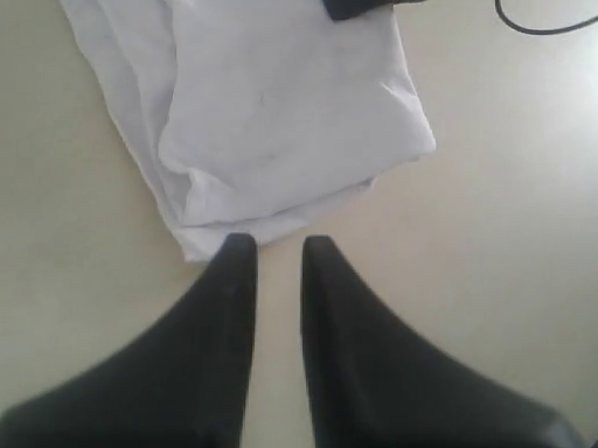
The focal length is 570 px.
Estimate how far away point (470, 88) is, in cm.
61.7
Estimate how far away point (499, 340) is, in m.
0.482
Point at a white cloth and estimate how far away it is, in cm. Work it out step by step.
Location: (241, 135)
Edge pixels: (112, 117), (328, 17)
Span in pixels = √((328 - 112)² + (117 - 17)²) = 238 px
Physical span ≈ 18.9 cm
Depth = focal length · physical span / span in pixels = 570 · 18.9 / 238 = 45.3 cm
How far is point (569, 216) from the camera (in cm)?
57.7
